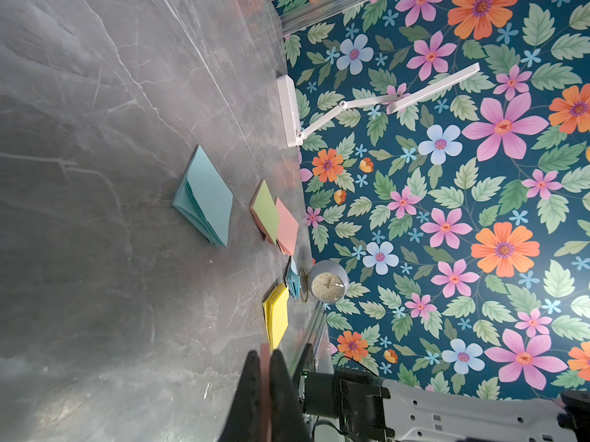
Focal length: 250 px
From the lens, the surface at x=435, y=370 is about 711 mm away.
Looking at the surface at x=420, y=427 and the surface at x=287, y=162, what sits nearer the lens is the surface at x=420, y=427.
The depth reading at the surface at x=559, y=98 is 574 mm.
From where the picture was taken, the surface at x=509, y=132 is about 603 mm away.
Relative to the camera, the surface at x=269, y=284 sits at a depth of 391 mm.
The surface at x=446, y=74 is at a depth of 618 mm.
